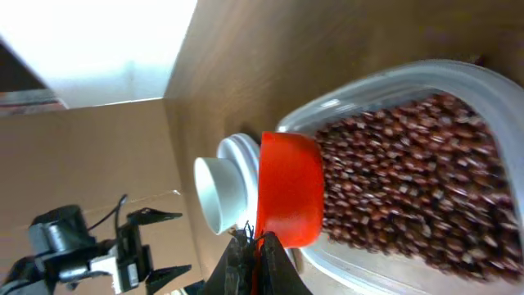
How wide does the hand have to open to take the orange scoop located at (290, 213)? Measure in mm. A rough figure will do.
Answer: The breadth of the orange scoop located at (290, 213) is about 29 mm.
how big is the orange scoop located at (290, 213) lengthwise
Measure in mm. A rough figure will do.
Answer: The true length of the orange scoop located at (290, 213), not its pixel size, is 51 mm.
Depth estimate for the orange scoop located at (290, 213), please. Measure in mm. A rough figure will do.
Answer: Along the camera's viewing axis, the orange scoop located at (290, 213) is 114 mm out.
